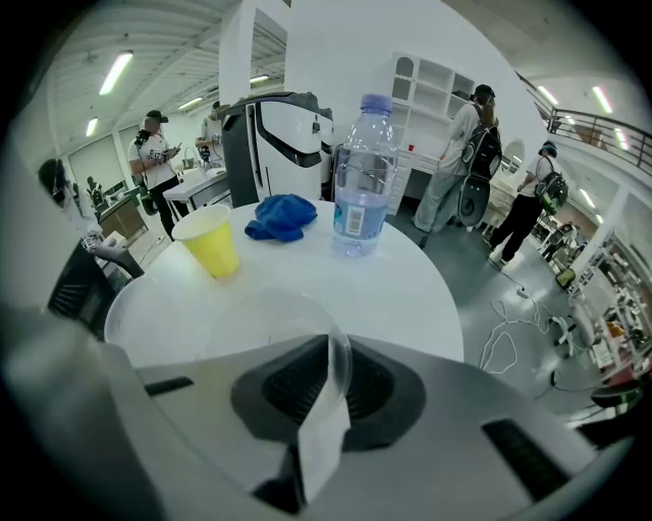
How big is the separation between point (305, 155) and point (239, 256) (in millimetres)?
965

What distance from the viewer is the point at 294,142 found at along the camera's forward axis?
31.26 inches

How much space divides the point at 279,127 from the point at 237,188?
0.555 meters

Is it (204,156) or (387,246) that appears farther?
(204,156)

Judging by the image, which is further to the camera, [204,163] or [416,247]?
[204,163]

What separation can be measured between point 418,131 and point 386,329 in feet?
7.262

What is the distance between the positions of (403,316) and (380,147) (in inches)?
6.97

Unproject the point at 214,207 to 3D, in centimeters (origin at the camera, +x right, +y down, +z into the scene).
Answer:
(-14.9, -6.4, 15.9)

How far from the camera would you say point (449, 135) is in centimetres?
129.4

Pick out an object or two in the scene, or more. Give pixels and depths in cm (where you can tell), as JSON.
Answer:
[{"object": "crumpled blue cloth", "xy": [280, 216], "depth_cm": 22.3}, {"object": "clear plastic cup", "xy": [218, 326]}, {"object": "round white table", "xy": [408, 295], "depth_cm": 17.5}, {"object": "water bottle", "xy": [358, 192]}, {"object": "yellow cup", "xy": [209, 238], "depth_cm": 12.9}]

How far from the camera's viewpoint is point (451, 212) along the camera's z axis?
1.298m

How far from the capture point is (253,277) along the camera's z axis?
18.2 cm

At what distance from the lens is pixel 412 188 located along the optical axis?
6.434 feet

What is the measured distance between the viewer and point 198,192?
947 mm

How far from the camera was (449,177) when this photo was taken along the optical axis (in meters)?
1.082

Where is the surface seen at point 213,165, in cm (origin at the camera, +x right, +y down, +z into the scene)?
(-159.4, -124.0, 154.5)

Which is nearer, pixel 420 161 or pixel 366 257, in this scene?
pixel 366 257

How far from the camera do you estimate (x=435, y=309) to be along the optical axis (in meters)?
0.161
